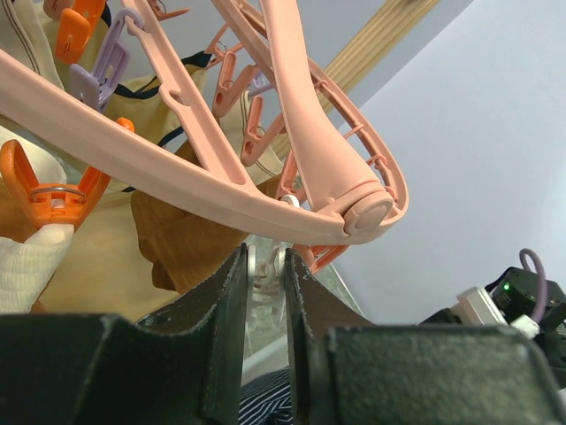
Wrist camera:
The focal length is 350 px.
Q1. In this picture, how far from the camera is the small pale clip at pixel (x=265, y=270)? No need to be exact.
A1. approximately 0.15 m

